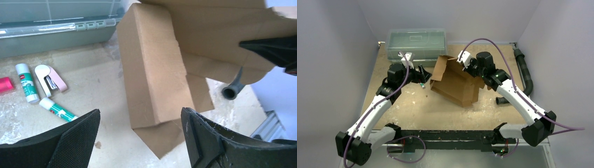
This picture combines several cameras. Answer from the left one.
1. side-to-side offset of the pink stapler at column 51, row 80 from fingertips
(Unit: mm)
Roughly 201 millimeters to the left.
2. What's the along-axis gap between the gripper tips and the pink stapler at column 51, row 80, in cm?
The pink stapler at column 51, row 80 is 13 centimeters ahead.
